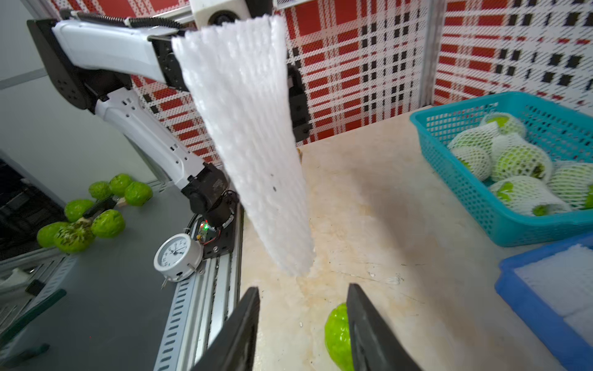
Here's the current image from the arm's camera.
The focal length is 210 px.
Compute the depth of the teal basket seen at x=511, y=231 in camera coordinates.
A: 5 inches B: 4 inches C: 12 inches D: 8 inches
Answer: C
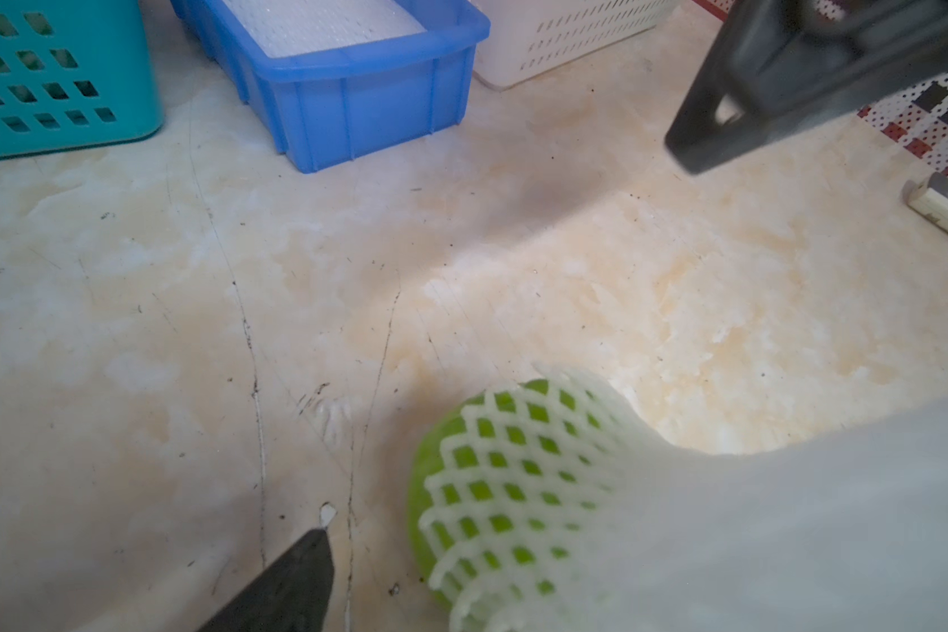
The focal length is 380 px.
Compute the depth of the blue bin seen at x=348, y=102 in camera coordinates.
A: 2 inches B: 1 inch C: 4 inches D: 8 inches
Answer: D
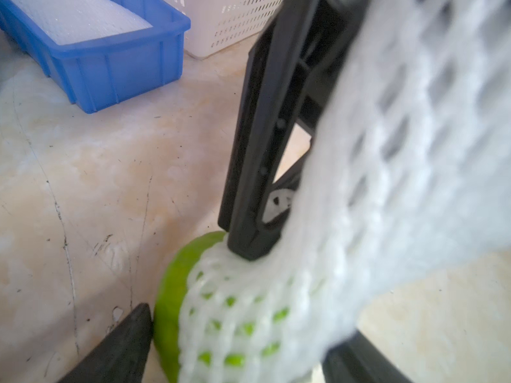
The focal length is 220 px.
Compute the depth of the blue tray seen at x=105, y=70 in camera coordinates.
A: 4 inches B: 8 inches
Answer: B
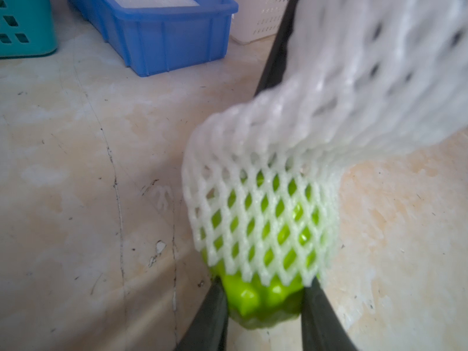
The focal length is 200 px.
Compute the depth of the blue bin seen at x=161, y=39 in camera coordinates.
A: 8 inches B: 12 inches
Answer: A
